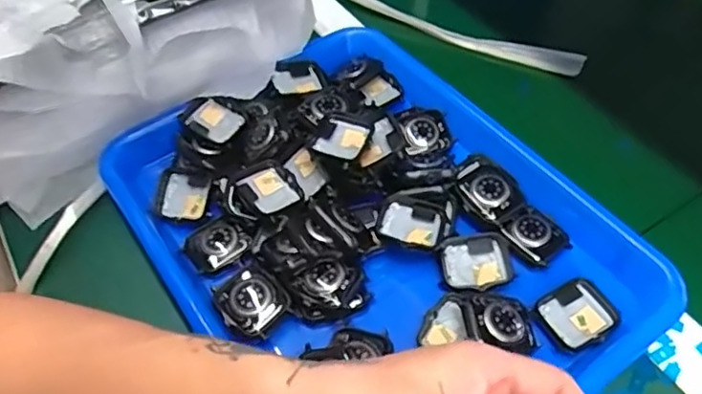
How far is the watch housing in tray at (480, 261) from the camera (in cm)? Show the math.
Opposite edges: (440, 261), (511, 262)
Actual span ≈ 4.5 cm
Span in the image = √((511 − 440)² + (262 − 261)²) = 71 px
Focal length ≈ 590 px
Distance = focal length × actual span ÷ span in the image = 590 × 4.5 ÷ 71 = 37.4 cm
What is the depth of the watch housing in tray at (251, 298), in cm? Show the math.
Opposite edges: (226, 280), (272, 326)
Actual span ≈ 4.0 cm
Span in the image = √((272 − 226)² + (326 − 280)²) = 65 px
Distance = focal length × actual span ÷ span in the image = 590 × 4.0 ÷ 65 = 36.3 cm
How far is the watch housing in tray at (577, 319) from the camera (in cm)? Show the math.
Opposite edges: (560, 285), (598, 341)
Actual span ≈ 4.1 cm
Span in the image = √((598 − 560)² + (341 − 285)²) = 68 px
Distance = focal length × actual span ÷ span in the image = 590 × 4.1 ÷ 68 = 35.6 cm
